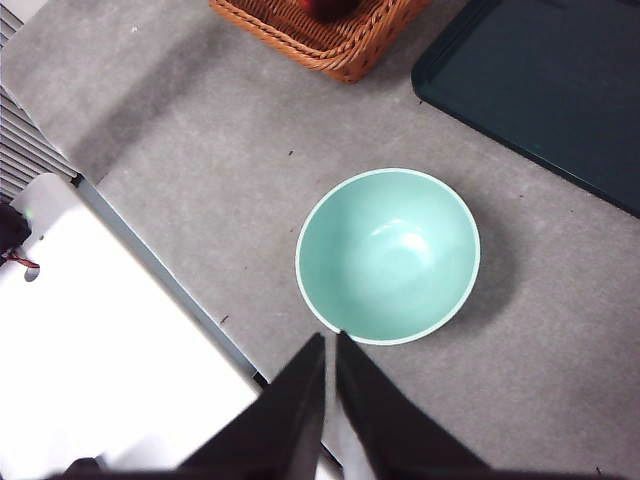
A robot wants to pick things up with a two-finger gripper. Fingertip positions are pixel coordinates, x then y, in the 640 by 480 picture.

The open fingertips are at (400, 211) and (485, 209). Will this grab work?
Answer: No

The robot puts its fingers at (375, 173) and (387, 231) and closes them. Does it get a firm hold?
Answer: Yes

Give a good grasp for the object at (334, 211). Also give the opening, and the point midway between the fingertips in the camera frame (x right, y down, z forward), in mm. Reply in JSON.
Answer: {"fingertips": [[397, 240], [423, 162]], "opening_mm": 67, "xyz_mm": [63, -29, 344]}

